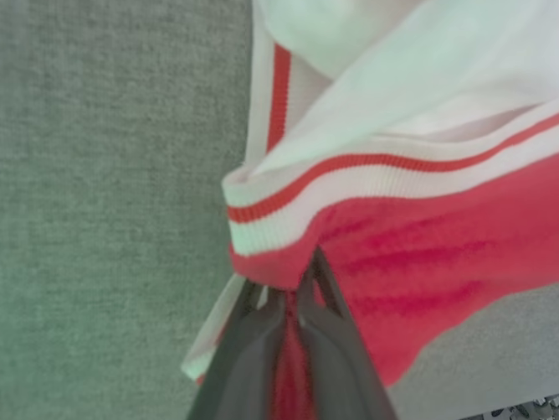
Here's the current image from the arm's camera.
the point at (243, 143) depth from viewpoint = 9.8 centimetres
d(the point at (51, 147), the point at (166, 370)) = 6.6 centimetres
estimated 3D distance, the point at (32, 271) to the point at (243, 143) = 5.5 centimetres
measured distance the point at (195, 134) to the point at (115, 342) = 5.7 centimetres
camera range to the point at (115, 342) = 10.7 centimetres
